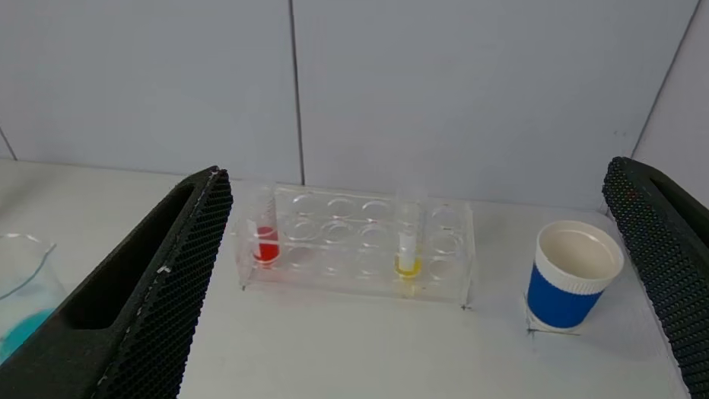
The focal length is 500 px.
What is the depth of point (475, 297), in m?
0.52
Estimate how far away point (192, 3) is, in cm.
51.2
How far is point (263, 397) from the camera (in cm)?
42.4
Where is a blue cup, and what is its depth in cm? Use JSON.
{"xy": [572, 274], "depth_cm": 42.8}
